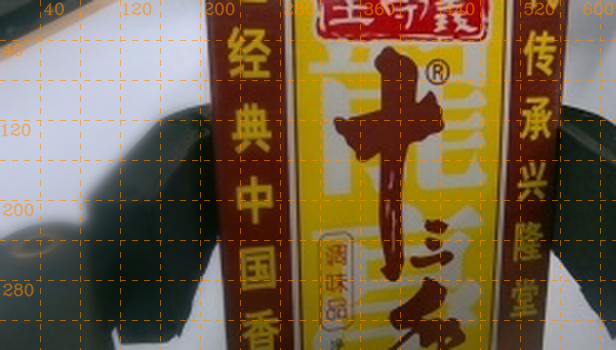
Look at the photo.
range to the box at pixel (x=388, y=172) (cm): 9
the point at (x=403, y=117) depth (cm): 9
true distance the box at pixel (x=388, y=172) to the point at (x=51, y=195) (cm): 25
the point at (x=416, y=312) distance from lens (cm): 9
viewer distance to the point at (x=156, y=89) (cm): 34
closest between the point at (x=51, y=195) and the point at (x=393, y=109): point at (x=393, y=109)
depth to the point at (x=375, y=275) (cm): 9
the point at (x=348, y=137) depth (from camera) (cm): 9
